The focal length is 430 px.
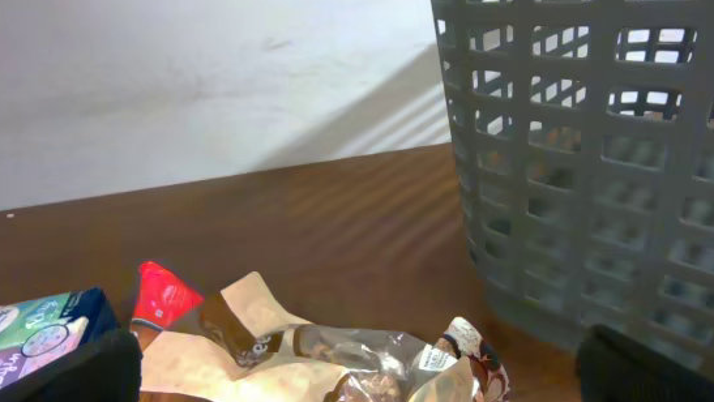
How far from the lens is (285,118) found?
1.955ft

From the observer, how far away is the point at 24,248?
517 mm

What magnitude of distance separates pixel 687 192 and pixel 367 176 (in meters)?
0.423

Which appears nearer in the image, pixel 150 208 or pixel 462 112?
pixel 462 112

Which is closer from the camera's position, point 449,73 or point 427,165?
point 449,73

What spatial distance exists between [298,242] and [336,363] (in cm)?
21.4

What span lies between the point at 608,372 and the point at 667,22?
0.123 meters

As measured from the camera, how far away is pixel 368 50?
22.14 inches

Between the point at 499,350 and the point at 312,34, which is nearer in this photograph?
the point at 499,350

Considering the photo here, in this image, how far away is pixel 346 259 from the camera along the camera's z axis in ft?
1.364

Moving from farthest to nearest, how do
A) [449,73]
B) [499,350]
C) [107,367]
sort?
[499,350]
[449,73]
[107,367]

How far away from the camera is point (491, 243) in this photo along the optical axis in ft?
0.895

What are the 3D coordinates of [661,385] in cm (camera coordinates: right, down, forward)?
(4.7, 2.8, 6.3)

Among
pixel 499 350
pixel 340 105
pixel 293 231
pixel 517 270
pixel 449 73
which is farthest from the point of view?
pixel 340 105

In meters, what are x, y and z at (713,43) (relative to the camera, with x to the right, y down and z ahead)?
(0.114, -0.050, 0.130)

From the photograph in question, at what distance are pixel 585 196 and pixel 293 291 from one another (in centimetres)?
26.2

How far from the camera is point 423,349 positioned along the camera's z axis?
258 mm

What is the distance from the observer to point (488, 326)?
317 mm

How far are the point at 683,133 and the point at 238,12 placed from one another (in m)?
0.509

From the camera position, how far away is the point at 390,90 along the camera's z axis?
590 millimetres

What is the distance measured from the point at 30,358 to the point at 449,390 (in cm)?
26.5

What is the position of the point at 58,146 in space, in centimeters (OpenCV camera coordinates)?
(-40.7, -7.4, 58.9)

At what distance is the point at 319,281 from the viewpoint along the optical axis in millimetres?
391
